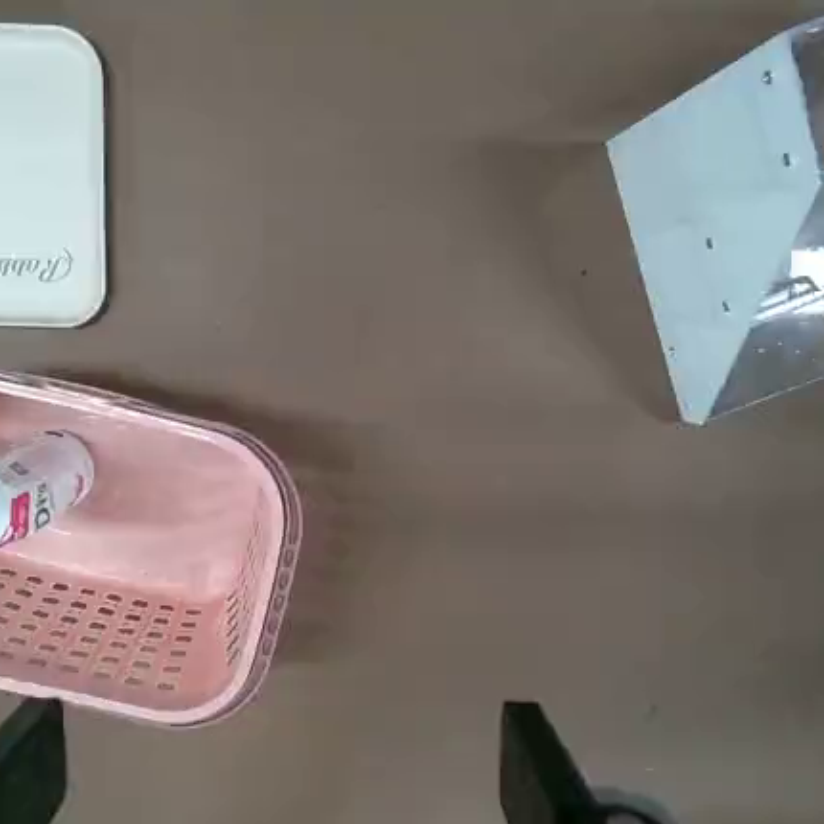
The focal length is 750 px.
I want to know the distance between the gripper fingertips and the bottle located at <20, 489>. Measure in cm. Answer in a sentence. The gap between the jaw tips and the bottle located at <20, 489> is about 36.1 cm.
